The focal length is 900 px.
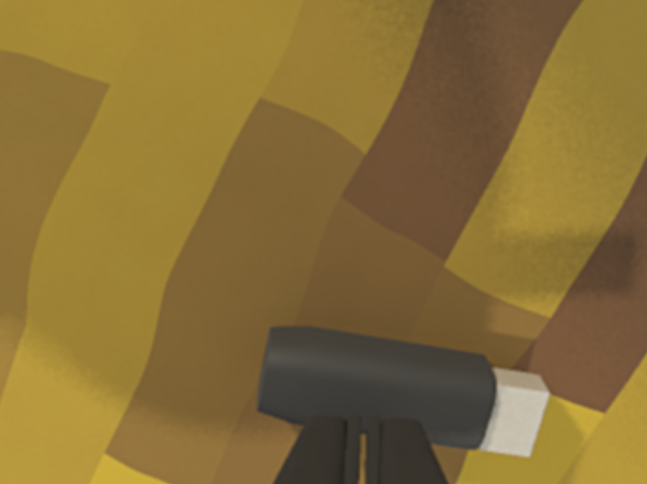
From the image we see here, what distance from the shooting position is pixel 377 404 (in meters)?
0.141

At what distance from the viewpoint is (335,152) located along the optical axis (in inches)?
5.58

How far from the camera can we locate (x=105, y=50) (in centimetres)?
13.5

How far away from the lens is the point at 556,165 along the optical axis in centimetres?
14.4

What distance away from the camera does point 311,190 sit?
14.4 cm

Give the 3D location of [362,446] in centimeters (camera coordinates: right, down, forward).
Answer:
(0.7, 3.6, 16.0)

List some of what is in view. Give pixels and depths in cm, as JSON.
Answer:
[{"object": "plug", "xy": [401, 388], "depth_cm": 14.1}]

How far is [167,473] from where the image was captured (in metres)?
0.160

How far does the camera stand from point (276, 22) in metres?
0.135

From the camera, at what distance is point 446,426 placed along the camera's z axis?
0.470 feet
